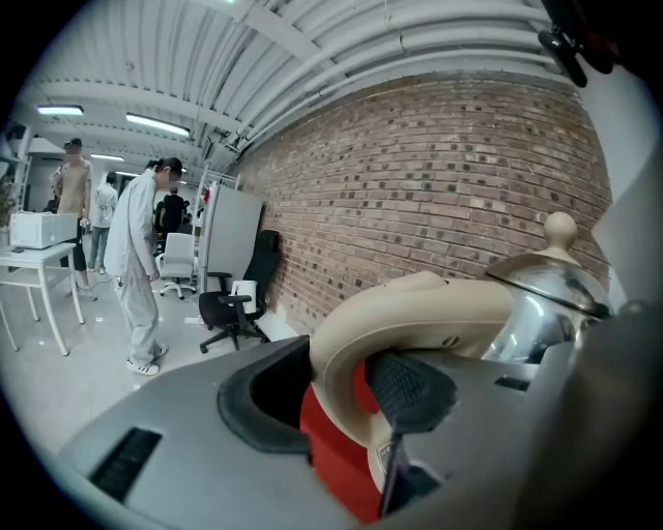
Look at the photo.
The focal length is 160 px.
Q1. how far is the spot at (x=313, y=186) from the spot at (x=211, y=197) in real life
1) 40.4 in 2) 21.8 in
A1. 1

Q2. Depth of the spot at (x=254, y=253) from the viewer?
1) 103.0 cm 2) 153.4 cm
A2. 2

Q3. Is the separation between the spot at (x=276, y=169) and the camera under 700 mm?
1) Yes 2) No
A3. 2

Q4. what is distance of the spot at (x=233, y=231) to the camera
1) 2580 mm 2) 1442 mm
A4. 2

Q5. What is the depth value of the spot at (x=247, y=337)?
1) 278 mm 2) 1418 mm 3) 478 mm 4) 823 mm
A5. 2

